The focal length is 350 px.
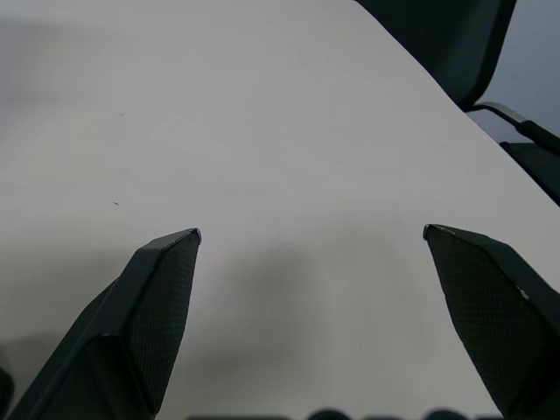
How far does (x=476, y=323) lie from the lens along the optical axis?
0.08 metres

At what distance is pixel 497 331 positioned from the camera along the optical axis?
0.07 metres

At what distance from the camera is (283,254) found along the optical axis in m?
0.14

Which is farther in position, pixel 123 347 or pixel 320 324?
pixel 320 324

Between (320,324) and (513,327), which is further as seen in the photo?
(320,324)

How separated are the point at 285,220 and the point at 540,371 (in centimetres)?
10.4

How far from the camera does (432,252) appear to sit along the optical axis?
0.10 meters

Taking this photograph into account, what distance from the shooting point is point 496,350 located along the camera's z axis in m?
0.07

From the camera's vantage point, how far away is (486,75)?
783 millimetres

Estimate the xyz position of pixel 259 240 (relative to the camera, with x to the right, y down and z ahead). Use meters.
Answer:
(-0.007, 0.013, 0.142)

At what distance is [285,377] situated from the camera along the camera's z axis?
106mm

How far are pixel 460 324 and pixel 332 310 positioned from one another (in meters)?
0.05

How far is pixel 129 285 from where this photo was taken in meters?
0.07

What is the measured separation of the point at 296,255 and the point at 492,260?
7.8 centimetres

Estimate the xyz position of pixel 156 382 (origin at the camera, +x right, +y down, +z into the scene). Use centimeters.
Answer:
(-2.4, 3.6, 7.0)

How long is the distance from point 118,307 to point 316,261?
90 mm

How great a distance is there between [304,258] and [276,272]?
0.01 metres

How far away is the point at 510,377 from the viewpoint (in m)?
0.07

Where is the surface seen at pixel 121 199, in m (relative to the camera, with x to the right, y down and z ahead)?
(-0.064, -0.004, 0.143)
